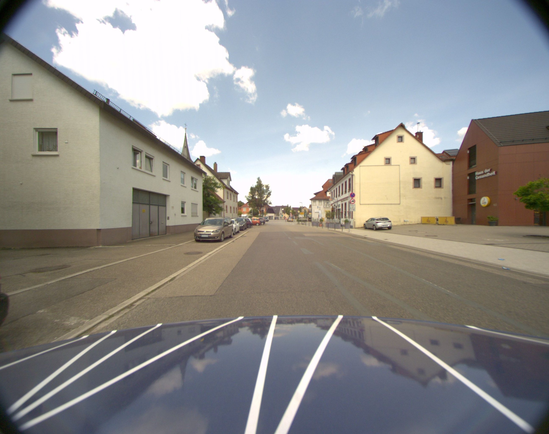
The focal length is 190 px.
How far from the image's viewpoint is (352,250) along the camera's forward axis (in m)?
10.3

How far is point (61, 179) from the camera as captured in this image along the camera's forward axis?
9616 mm

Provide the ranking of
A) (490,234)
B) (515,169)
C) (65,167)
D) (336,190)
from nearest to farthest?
1. (65,167)
2. (490,234)
3. (515,169)
4. (336,190)

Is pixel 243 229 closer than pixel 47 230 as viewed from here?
No

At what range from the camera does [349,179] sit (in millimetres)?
28152

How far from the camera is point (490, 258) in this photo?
842 centimetres

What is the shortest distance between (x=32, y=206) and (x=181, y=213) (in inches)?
364

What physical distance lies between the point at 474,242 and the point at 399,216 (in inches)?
537

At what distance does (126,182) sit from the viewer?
11497mm

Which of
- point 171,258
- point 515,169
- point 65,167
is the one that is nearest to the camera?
point 171,258

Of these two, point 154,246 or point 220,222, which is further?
point 220,222

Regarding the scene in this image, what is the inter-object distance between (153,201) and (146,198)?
2.98ft

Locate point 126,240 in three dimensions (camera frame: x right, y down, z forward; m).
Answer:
(-8.92, 1.28, 11.56)

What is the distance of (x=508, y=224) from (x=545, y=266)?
16.5 meters

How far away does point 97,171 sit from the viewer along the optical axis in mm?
9619

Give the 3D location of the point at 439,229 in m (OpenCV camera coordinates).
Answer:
(17.09, 1.07, 20.14)

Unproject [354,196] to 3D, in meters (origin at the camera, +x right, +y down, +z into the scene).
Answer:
(8.74, -2.47, 21.27)

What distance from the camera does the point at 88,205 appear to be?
31.6 feet

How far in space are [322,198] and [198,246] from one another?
185 ft

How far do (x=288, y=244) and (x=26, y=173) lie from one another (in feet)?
46.1

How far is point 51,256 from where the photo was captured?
799 cm

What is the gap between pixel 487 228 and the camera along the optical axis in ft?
61.6
